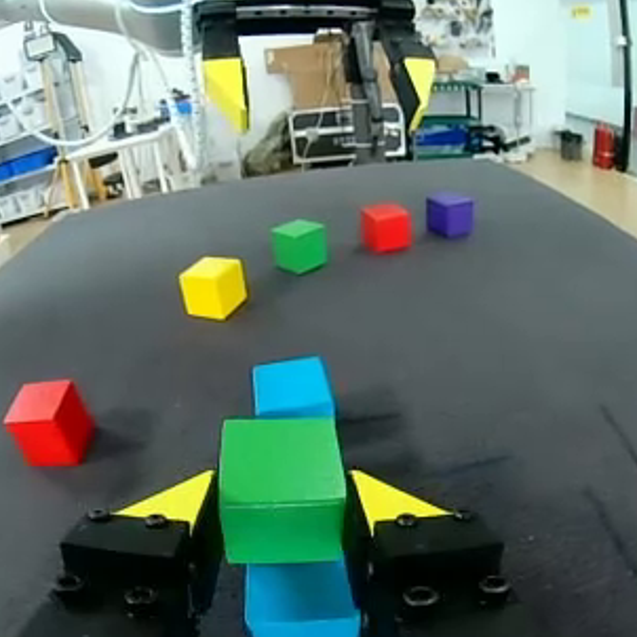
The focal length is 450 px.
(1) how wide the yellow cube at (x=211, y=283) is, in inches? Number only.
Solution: 1.7
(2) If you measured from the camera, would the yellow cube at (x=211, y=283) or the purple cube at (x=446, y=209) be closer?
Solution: yellow cube
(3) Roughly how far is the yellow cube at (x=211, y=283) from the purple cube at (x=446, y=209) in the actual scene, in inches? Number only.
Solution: 8.0
